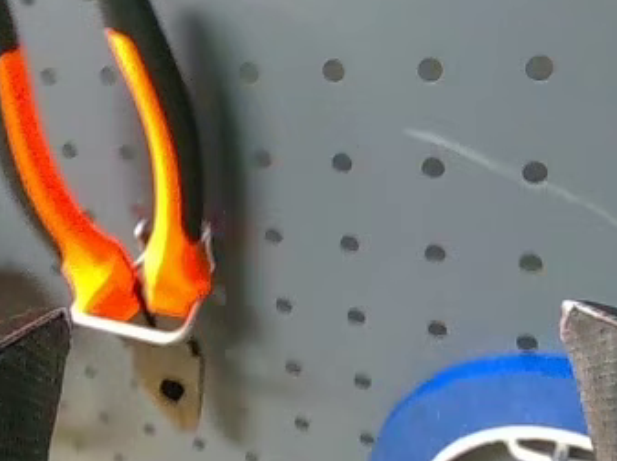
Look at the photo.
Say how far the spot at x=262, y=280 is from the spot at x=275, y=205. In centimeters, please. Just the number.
3.0
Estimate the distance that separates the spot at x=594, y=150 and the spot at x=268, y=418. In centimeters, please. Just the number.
15.2
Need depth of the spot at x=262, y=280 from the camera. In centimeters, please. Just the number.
24.1
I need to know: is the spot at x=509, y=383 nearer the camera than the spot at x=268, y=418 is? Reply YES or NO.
YES
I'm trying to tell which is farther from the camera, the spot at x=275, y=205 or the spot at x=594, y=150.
spot at x=275, y=205
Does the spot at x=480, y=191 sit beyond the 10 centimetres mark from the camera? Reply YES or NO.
YES
